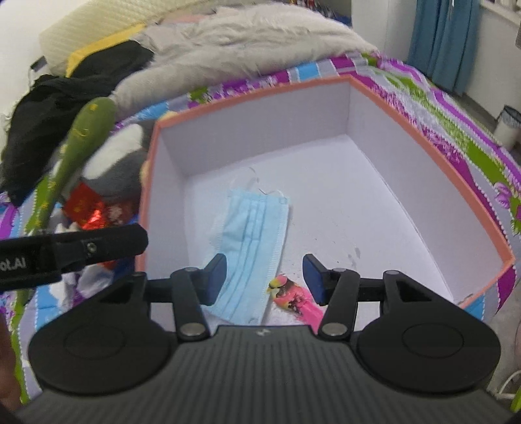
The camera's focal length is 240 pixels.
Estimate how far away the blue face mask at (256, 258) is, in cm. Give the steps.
Real size: about 8.1 cm
Endpoints: (216, 251), (280, 263)
Size in pixels = sqrt((280 - 216)^2 + (263 - 251)^2) = 65 px
Distance = focal length * real size / size in pixels = 240 * 8.1 / 65 = 29.9 cm
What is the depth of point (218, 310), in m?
0.24
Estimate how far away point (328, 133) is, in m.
0.40
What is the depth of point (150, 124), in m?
0.36
